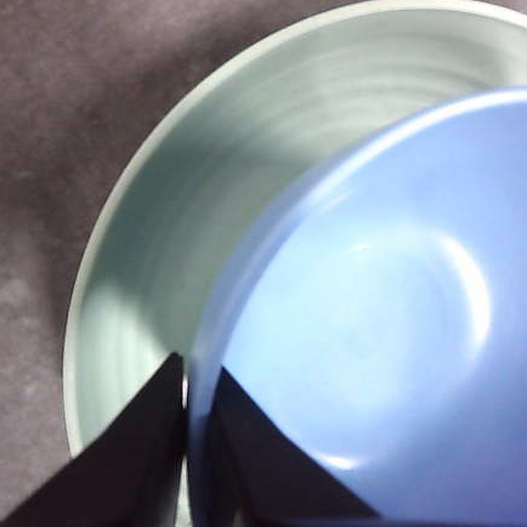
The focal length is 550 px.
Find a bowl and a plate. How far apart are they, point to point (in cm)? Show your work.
Bowl: pixel (402, 333), depth: about 16.6 cm
Plate: pixel (183, 213), depth: about 16.6 cm
Difference across the image: about 7.5 cm
Depth difference = 16.6 - 16.6 = 0.0 cm
Total distance = sqrt(difference across the image^2 + depth difference^2) = sqrt(7.5^2 + 0.0^2) = 7.5 cm
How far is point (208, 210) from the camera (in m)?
0.17
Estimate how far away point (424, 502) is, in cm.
16.0
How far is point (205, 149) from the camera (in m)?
0.17
